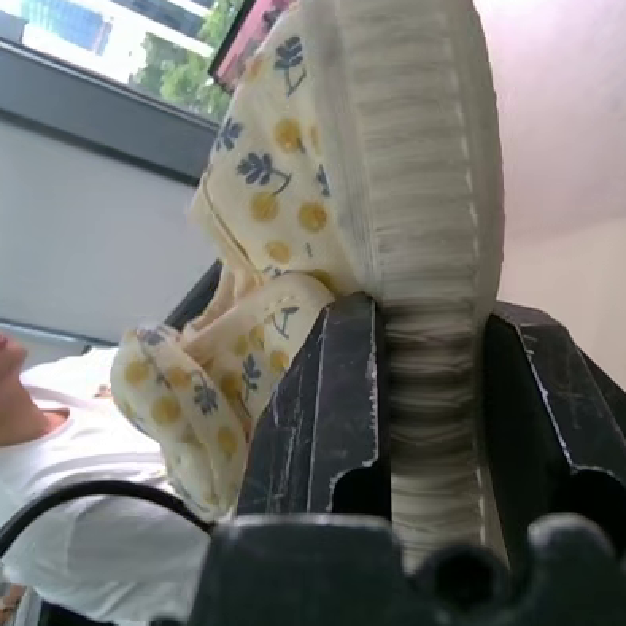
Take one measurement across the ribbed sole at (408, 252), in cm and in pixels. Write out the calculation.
Actual size ≈ 2.1 cm
Edge pixels: (352, 263), (502, 236)
Size in pixels = √((502 - 352)² + (263 - 236)²) = 152 px
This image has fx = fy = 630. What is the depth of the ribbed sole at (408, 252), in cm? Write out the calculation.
Distance = focal length × actual size / size in pixels = 630 × 2.1 / 152 = 8.7 cm
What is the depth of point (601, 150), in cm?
34.6
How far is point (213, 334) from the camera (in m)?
0.147
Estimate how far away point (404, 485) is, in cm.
9.3
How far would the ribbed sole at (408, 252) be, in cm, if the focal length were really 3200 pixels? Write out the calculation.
Distance = focal length × actual size / size in pixels = 3200 × 2.1 / 152 = 44.2 cm
